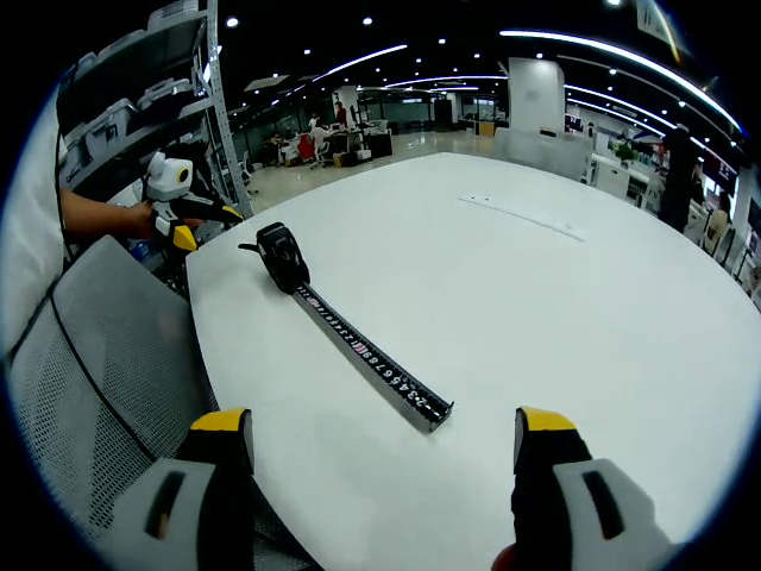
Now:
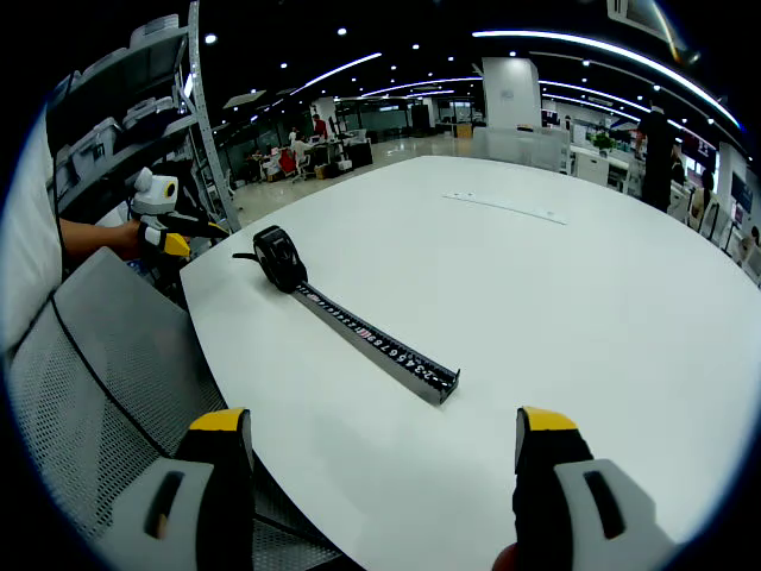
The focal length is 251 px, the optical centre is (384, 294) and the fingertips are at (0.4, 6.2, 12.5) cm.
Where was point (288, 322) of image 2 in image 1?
[286, 324]
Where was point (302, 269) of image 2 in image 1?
[305, 270]
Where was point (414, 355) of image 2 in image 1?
[409, 378]
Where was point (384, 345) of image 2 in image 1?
[379, 364]
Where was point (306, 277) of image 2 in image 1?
[308, 279]
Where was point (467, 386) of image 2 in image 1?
[461, 416]
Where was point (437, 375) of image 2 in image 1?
[430, 403]
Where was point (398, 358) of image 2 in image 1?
[392, 380]
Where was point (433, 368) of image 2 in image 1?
[427, 395]
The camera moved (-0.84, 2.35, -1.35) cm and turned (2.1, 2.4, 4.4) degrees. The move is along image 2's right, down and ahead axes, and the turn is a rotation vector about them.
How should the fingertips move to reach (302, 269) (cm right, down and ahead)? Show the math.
In image 1: (305, 270)
Lens distortion: small
With the camera's turn undone = (305, 270) rotated by (-2.1, -2.4, -4.4) degrees = (292, 286)
Disparity in y = 286 - 269 = 17 px
Pixels from centre = 286 - 294 = -8 px
Depth = (focal length × move down - pixels from centre × move ahead) / disparity = (251 × 2.35 - (-8) × (-1.35)) / 17 = (589.85 - 10.8) / 17 = 579.05 / 17 = 34.1 cm
Right of the camera ≈ -11.6 cm
Down from the camera ≈ -3.5 cm
From the fingertips = (right, down, depth) - fingertips = (-11.6, -3.5, 34.1) - (0.4, 6.2, 12.5) = (-12.0, -9.7, 21.6) cm
Would closing now pinch that exact spot? no
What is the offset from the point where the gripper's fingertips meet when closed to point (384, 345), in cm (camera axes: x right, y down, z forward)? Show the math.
In image 1: (379, 364)
Lens distortion: small
With the camera's turn undone = (379, 364) rotated by (-2.1, -2.4, -4.4) degrees = (374, 375)
Disparity in y = 375 - 345 = 30 px
Pixels from centre = 375 - 294 = 81 px
Depth = (focal length × move down - pixels from centre × move ahead) / disparity = (251 × 2.35 - 81 × (-1.35)) / 30 = (589.85 - (-109.35)) / 30 = 699.2 / 30 = 23.3 cm
Right of the camera = (x - centre x) × depth / focal length = (384 - 384) × 23.3 / 251 = 0.0 cm
Down from the camera = (y - centre y) × depth / focal length = (345 - 294) × 23.3 / 251 = 4.7 cm
From the fingertips = (right, down, depth) - fingertips = (0.0, 4.7, 23.3) - (0.4, 6.2, 12.5) = (-0.4, -1.5, 10.8) cm
Would closing now pinch that exact spot? no
